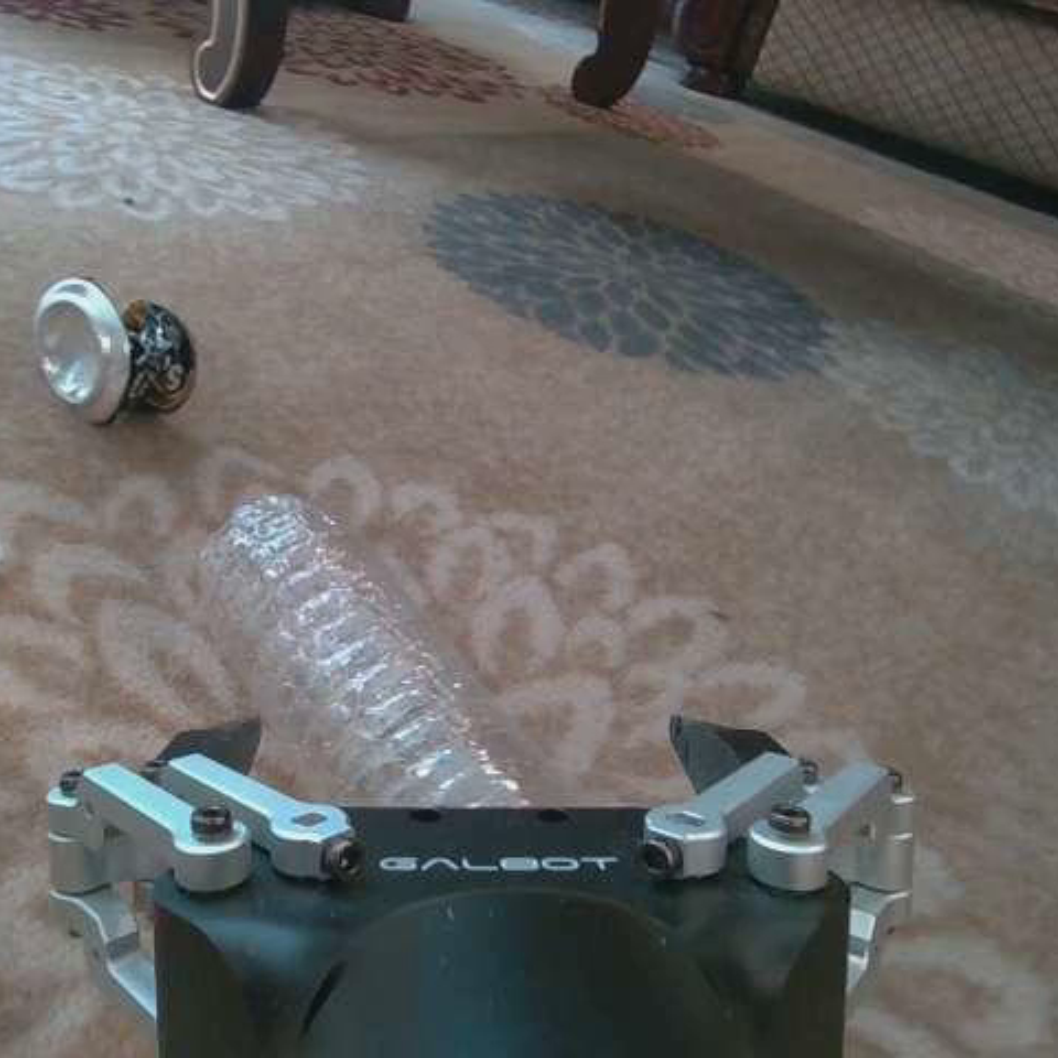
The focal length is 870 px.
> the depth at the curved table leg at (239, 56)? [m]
0.87 meters.
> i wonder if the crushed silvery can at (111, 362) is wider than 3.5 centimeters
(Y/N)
Y.
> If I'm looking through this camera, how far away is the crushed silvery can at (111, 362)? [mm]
390 millimeters.
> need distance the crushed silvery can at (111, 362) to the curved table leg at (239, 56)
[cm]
63 centimeters.
